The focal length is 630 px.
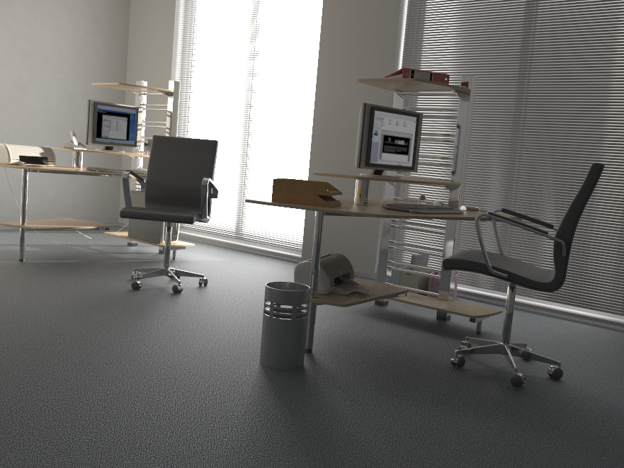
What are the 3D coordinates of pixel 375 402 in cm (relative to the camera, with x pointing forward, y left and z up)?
(256, -26, -68)

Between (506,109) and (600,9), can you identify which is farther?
(506,109)

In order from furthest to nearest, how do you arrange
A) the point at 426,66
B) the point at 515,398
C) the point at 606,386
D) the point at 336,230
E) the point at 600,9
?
the point at 336,230, the point at 426,66, the point at 600,9, the point at 606,386, the point at 515,398

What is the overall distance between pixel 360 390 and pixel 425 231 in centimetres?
171

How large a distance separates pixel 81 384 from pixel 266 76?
4270mm

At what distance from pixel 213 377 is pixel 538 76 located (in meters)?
3.29

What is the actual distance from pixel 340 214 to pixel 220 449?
1.41 m

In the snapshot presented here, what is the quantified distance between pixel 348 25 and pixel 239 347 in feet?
11.1

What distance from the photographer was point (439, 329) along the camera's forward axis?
3.84 m

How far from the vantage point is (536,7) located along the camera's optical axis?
453 cm

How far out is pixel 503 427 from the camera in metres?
2.43

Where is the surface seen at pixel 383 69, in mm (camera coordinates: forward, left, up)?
(5239, -598, 1374)

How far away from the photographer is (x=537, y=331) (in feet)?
13.1

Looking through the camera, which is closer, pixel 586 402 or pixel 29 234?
pixel 586 402

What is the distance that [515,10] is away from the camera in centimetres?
462

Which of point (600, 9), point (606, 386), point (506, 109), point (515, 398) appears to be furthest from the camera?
point (506, 109)

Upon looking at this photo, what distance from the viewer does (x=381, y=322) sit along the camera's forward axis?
12.8ft

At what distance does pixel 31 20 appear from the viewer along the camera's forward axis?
20.8 ft

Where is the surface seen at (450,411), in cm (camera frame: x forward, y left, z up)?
(253, -56, -71)

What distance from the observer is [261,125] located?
6324 mm

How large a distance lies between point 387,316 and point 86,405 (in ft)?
7.27

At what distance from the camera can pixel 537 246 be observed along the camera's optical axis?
181 inches
